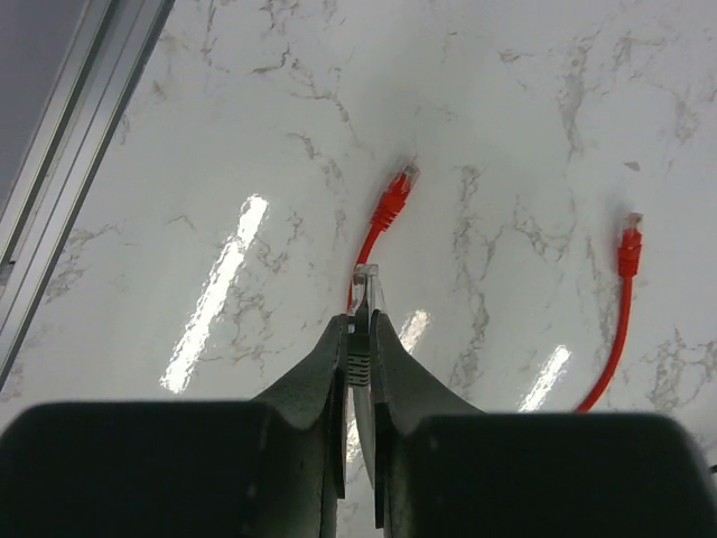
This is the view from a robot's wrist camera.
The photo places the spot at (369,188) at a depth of 269 millimetres.
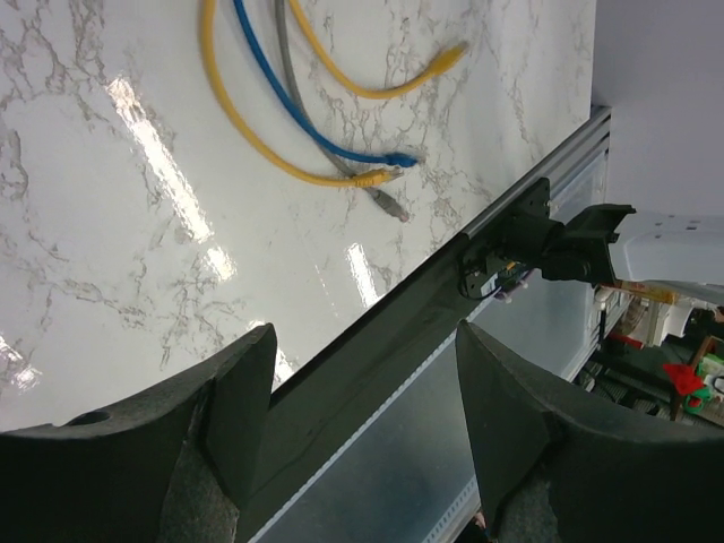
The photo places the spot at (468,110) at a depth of 456 millimetres.
